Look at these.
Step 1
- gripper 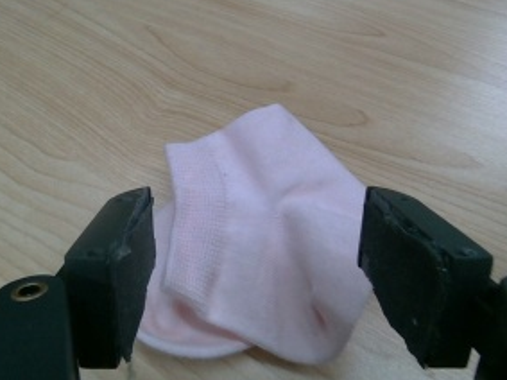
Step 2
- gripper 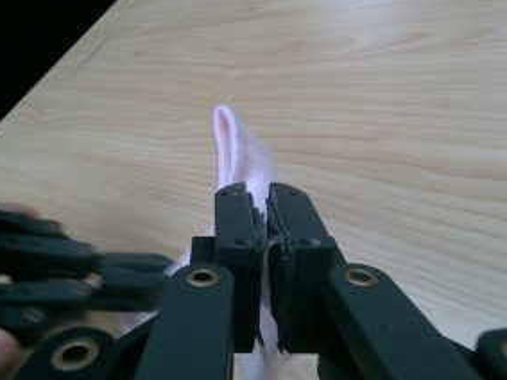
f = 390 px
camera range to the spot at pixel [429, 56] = 0.254 metres.
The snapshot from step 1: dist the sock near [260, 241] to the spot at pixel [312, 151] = 0.044 metres.
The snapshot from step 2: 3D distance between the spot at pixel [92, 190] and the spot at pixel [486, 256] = 0.267 metres.
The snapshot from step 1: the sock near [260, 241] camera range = 0.137 metres.
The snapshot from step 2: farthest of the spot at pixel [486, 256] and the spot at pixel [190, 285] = The spot at pixel [486, 256].
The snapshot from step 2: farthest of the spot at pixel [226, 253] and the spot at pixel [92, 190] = The spot at pixel [92, 190].
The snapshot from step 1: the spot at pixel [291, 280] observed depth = 0.134 metres.
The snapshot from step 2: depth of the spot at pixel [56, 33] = 0.636 metres.
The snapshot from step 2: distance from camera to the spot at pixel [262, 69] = 0.317 metres.
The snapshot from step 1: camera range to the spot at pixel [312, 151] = 0.156 metres.
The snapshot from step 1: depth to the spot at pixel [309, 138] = 0.163 metres.
